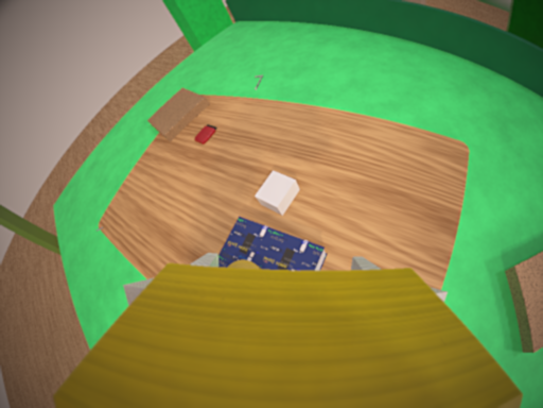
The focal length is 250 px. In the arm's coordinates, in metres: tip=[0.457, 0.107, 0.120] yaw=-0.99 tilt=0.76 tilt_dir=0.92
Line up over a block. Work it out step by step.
Block: pixel (277, 192)
Going straight down, the gripper lands at: (329, 303)
Error right in the image ≈ -0.067 m
Error up in the image ≈ 0.158 m
Image right, in the arm's axes = (cos(yaw), sin(yaw)) = (cos(-0.99), sin(-0.99)) = (0.549, -0.836)
Image up, in the arm's axes = (-sin(yaw), cos(yaw)) = (0.836, 0.549)
Move = error right × image right + error up × image up = -0.067 × (0.549, -0.836) + 0.158 × (0.836, 0.549) = (0.095, 0.143) m
Target = tip + move = (0.457, 0.107) + (0.095, 0.143) = (0.552, 0.250) m
Length of the move = √(0.095² + 0.143²) = 0.172 m
Lined up before the move (within 0.02 m)? 0.172 ≥ 0.02, so no
